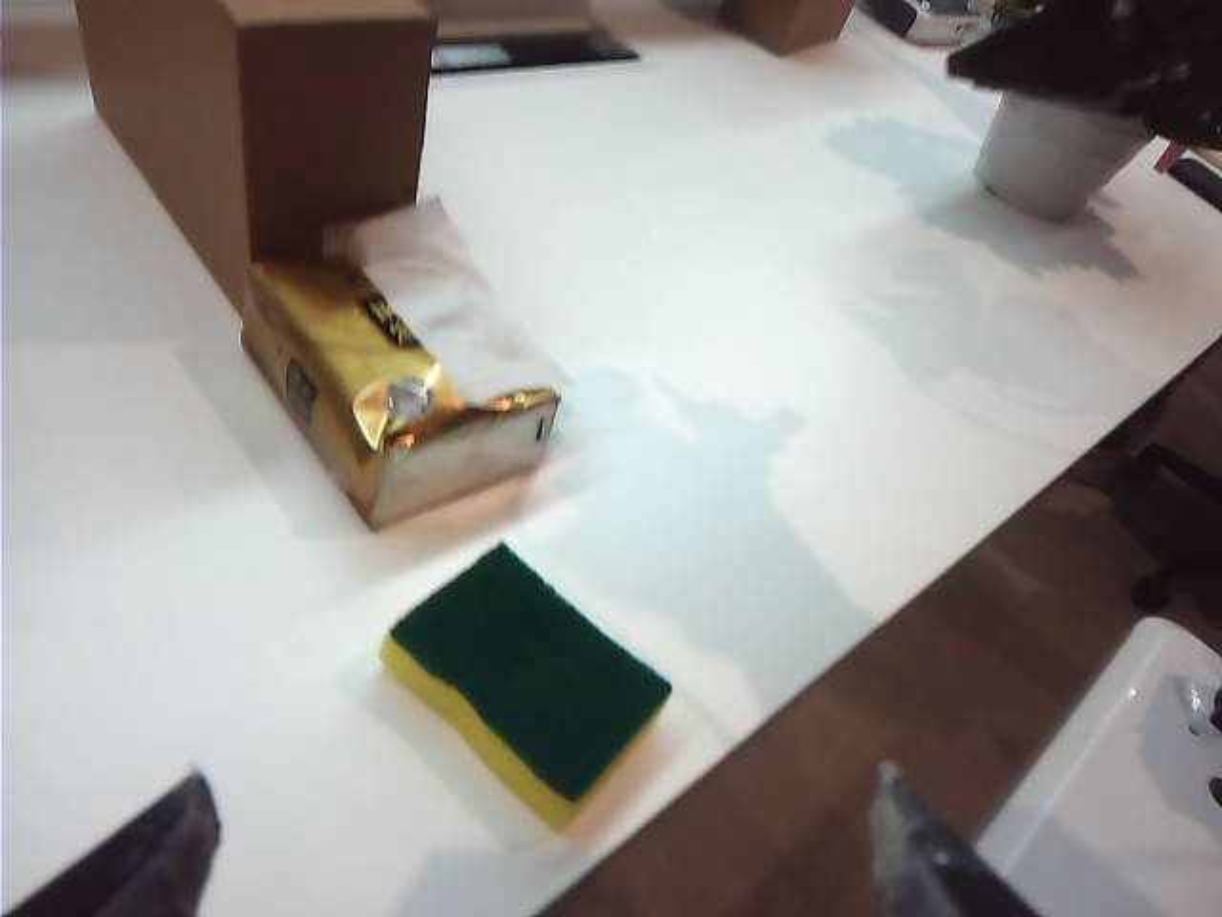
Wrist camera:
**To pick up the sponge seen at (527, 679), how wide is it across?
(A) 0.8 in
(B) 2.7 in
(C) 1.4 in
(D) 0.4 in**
(B) 2.7 in

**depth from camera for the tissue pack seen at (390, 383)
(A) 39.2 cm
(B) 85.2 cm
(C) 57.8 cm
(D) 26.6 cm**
(A) 39.2 cm

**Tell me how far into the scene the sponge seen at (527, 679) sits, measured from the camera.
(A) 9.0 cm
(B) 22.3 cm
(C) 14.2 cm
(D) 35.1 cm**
(D) 35.1 cm

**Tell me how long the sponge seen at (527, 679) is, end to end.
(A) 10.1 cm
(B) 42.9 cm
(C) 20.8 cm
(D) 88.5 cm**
(A) 10.1 cm

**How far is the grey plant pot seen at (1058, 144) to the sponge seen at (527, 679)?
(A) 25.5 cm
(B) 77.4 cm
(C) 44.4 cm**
(B) 77.4 cm

